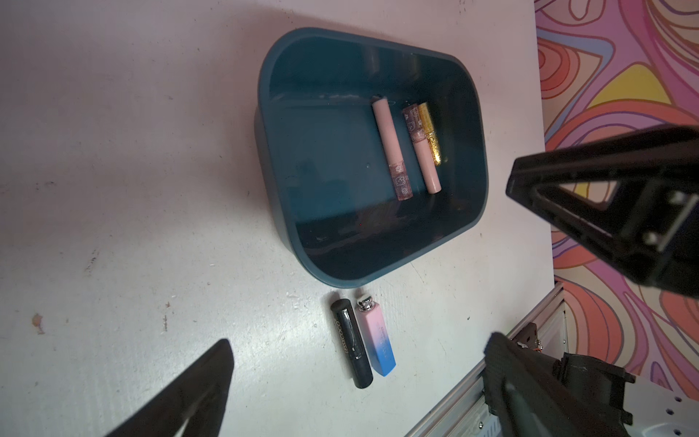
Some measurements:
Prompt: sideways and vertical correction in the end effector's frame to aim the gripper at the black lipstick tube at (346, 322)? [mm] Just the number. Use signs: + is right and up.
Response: (-4, -95)

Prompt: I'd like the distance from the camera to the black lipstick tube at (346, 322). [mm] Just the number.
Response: 223

